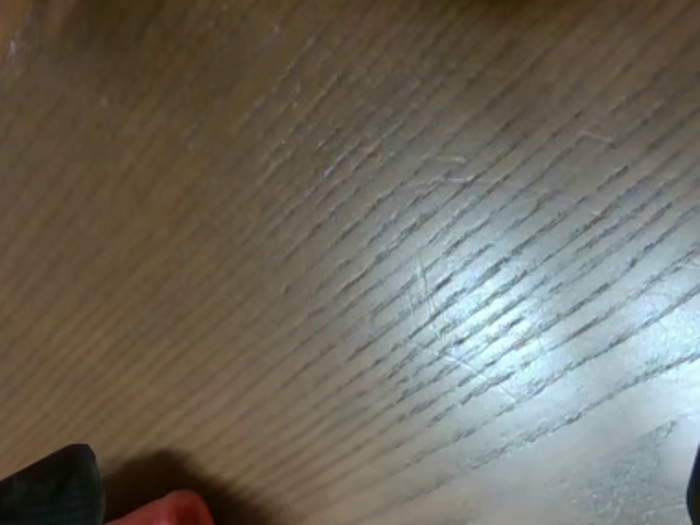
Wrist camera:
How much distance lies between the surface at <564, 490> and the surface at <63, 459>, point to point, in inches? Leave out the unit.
5.7
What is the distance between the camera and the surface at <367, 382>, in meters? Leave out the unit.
0.170
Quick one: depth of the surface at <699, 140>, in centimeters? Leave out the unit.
12.4
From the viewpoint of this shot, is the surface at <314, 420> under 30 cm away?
yep
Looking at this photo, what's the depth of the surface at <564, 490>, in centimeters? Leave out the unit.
17.6
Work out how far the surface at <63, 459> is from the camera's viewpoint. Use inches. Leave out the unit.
3.5
